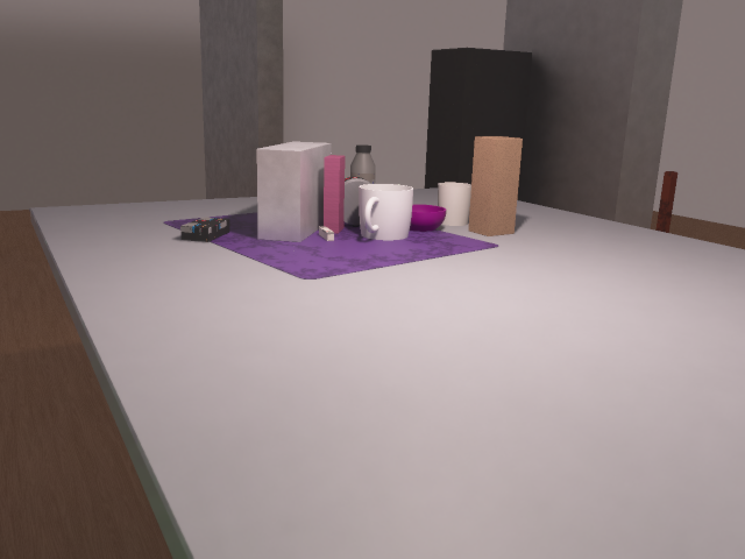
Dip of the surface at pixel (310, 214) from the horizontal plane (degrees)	90 degrees
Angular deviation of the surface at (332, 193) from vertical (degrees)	0 degrees
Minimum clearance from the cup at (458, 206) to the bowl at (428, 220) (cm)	2.1 centimeters
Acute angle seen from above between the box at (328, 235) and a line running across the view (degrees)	70 degrees
